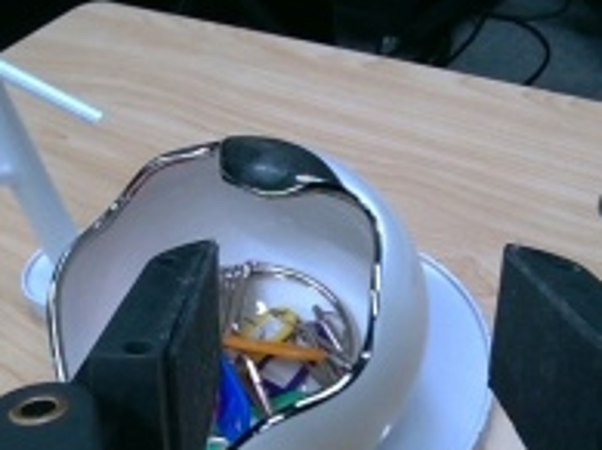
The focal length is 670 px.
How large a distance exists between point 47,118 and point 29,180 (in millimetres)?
217

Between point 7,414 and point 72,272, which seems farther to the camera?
point 72,272

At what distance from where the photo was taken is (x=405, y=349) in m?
0.206

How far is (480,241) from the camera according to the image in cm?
34.6

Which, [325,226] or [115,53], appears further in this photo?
[115,53]

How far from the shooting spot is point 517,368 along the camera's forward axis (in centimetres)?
9.5

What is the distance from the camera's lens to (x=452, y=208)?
368mm

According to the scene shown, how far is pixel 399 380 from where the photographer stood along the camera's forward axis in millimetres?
206

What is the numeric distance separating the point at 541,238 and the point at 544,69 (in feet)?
4.596

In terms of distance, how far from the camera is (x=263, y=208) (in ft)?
0.949

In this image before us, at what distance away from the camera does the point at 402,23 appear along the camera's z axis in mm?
1617

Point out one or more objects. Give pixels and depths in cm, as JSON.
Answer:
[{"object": "white bowl", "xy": [378, 275], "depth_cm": 19.8}]

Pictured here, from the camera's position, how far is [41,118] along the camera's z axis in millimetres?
513

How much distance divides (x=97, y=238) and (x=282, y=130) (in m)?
0.210

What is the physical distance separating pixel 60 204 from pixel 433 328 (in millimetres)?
190

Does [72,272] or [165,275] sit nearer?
[165,275]

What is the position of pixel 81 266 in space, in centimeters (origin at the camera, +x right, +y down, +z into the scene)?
(-8.4, 1.6, 25.6)

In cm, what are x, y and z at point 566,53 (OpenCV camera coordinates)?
(64.3, -41.2, 165.0)
